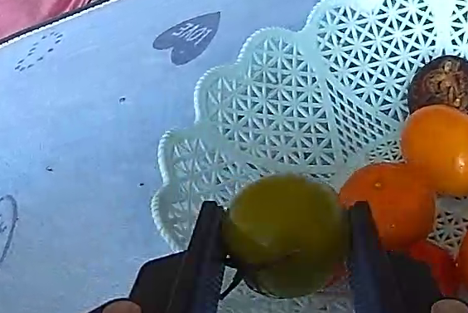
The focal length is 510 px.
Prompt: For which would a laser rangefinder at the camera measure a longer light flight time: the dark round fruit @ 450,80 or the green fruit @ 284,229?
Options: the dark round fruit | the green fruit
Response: the dark round fruit

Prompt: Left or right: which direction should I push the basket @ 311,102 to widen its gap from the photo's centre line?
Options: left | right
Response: right

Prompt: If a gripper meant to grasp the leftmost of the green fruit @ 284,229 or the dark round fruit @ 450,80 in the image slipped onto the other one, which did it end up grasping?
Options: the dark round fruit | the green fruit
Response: the dark round fruit

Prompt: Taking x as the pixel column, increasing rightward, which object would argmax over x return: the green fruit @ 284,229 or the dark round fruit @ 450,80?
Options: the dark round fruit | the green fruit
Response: the dark round fruit

